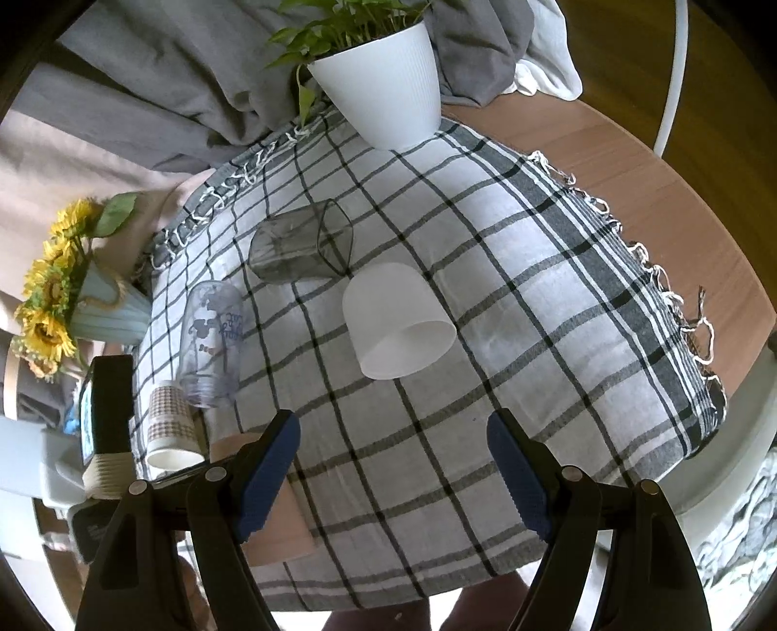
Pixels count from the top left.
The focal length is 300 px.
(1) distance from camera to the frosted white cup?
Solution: about 17.7 centimetres
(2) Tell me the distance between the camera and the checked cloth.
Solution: about 21.5 centimetres
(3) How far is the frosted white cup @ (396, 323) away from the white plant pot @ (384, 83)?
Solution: about 25.5 centimetres
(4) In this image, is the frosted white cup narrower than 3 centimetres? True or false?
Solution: false
